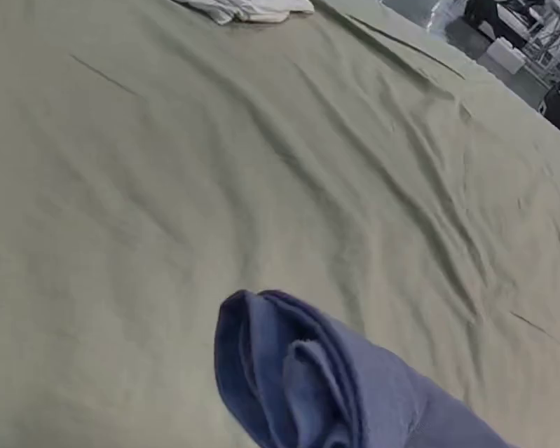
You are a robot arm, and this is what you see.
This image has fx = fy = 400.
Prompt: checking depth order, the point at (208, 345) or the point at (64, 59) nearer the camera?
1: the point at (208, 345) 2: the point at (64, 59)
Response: 1

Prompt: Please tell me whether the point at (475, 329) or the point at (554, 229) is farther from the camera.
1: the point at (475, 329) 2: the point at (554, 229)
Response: 2

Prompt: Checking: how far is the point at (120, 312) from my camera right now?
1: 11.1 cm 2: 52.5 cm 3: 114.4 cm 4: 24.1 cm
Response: 4

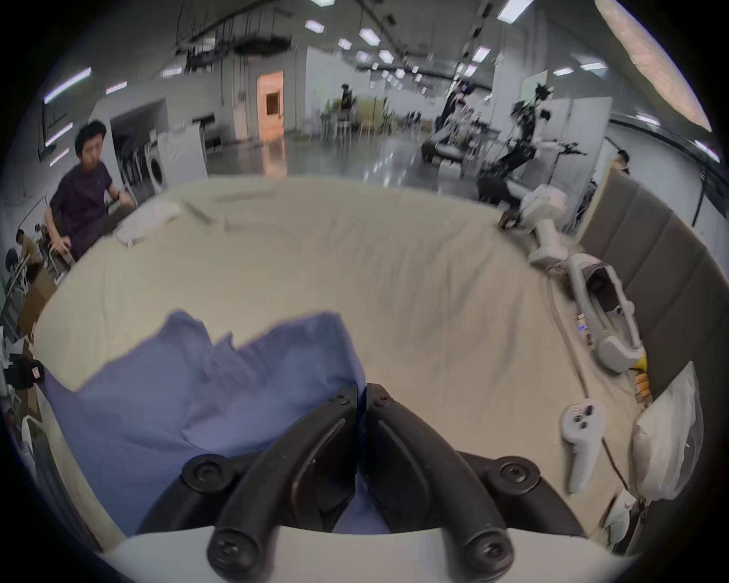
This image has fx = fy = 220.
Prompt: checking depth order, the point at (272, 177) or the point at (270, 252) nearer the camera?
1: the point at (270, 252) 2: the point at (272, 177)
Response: 1

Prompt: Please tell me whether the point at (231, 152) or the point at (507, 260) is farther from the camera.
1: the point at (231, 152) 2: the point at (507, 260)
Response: 1

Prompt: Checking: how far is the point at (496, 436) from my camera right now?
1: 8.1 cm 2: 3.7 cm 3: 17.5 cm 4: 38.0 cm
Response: 3

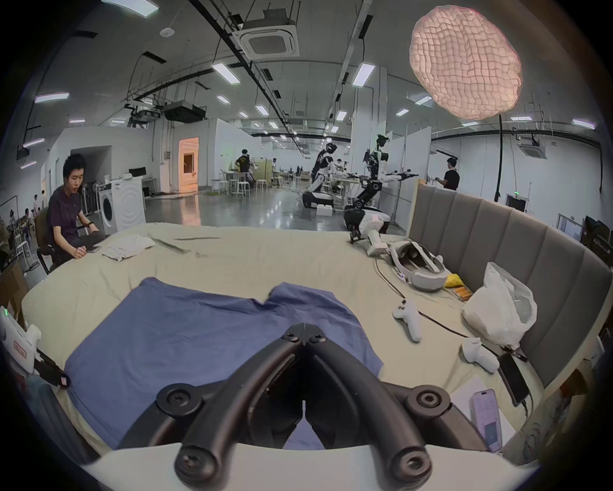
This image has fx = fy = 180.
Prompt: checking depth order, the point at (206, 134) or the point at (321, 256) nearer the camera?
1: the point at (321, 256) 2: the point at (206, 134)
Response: 1

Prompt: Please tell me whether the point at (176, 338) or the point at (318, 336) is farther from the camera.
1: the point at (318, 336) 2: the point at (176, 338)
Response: 2

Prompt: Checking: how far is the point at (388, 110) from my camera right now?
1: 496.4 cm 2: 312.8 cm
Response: 1

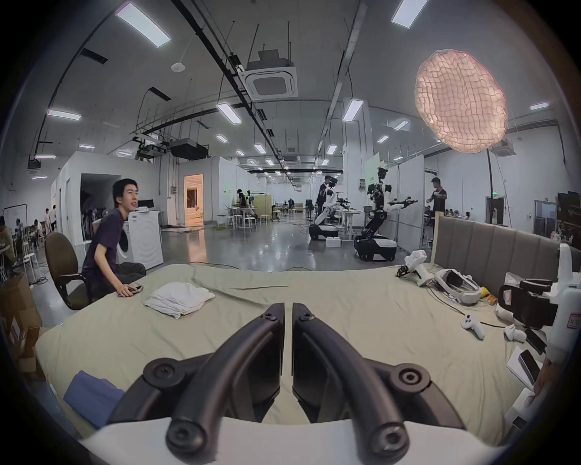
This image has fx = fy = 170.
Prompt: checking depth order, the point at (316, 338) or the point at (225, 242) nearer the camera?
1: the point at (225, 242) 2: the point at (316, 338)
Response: 2

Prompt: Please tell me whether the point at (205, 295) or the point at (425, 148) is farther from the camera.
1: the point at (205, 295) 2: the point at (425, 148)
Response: 2

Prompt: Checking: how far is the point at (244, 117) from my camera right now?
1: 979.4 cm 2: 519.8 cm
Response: 2

